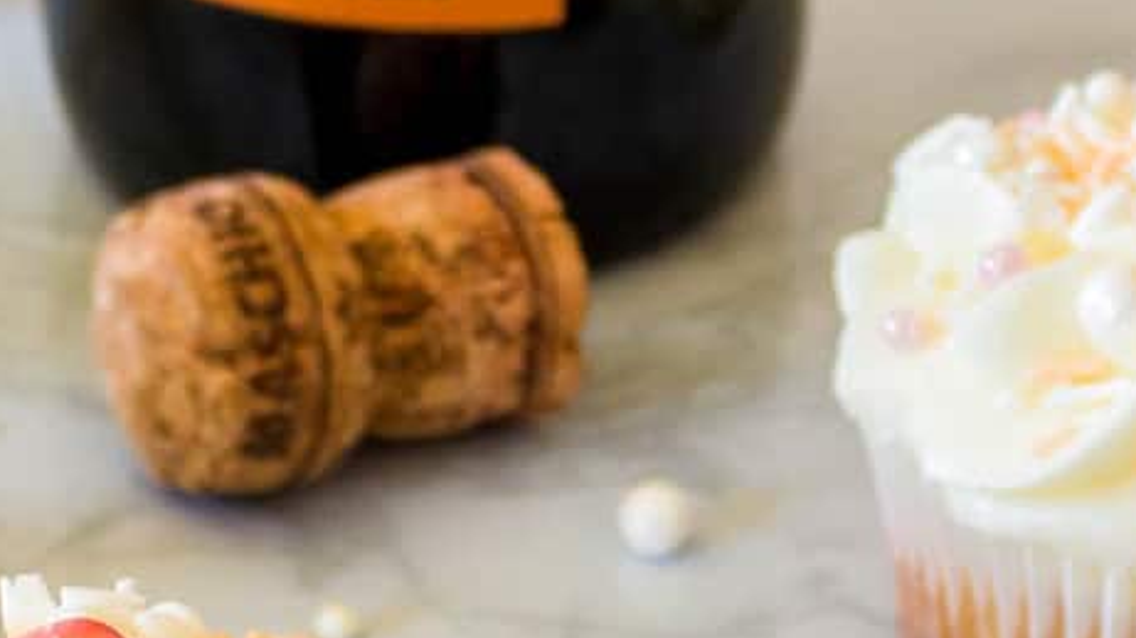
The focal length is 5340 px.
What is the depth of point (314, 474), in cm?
54.2
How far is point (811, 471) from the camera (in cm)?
55.5
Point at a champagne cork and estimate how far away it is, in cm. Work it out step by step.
Pixel: (331, 316)
Opposite edges: (99, 363), (585, 267)
Span in pixels = sqrt((585 - 99)**2 + (363 - 267)**2) = 495 px
True span ~ 5.0 cm
Distance from the camera = focal length * true span / span in pixels = 5340 * 5.0 / 495 = 53.9 cm
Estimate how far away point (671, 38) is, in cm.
56.6
